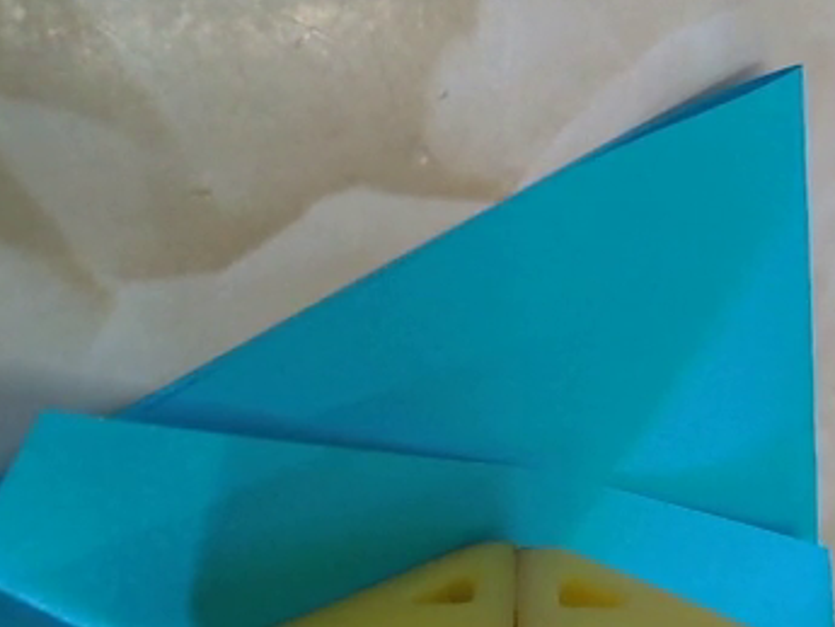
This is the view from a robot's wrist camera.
* **claw alignment to the paper plane at column 548, row 337:** right by 3mm, then up by 25mm
* **camera depth of the paper plane at column 548, row 337:** 90mm
